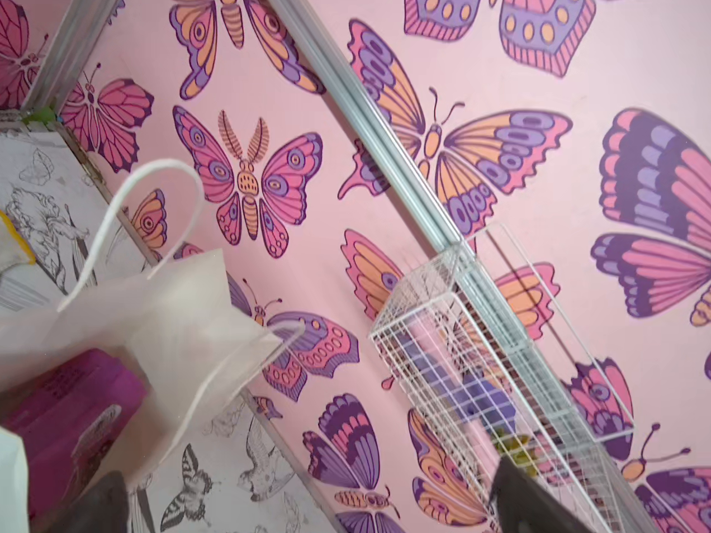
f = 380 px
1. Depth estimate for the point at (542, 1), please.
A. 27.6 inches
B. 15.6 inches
B
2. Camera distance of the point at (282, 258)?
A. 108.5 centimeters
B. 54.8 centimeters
B
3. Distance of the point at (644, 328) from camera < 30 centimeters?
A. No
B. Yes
A
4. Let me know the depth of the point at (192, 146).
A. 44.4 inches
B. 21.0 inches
B
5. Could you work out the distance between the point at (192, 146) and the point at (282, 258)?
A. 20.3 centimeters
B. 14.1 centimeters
A
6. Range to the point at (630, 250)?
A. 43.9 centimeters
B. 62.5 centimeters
A
